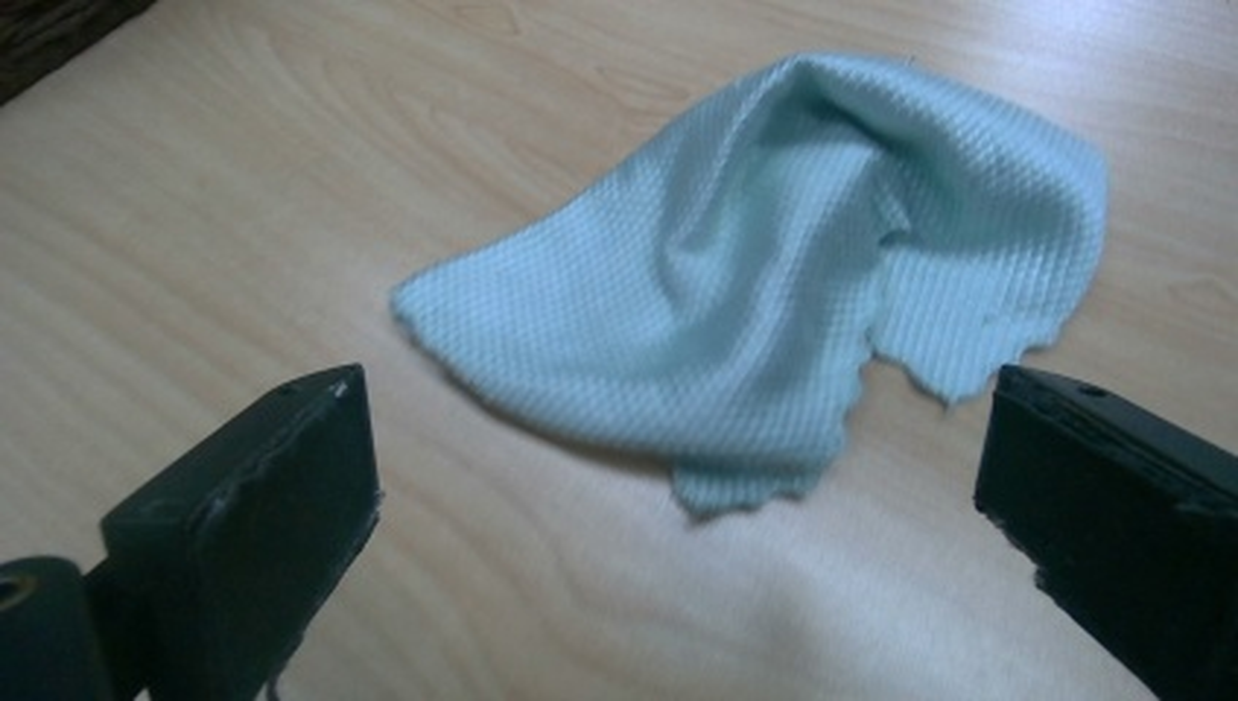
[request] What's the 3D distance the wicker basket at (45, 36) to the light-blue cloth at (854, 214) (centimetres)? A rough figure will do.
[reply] 30 centimetres
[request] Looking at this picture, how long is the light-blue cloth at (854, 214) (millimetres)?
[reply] 174 millimetres
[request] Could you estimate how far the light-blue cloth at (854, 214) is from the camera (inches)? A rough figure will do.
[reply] 7 inches
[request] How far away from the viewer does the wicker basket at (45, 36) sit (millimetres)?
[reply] 241 millimetres
